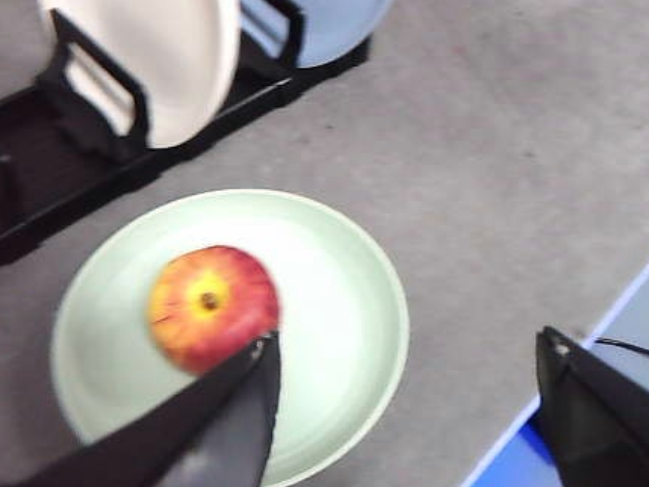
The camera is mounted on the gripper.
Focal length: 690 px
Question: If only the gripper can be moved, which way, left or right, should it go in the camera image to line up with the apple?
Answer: Left.

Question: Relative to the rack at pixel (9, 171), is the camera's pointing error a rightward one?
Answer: Yes.

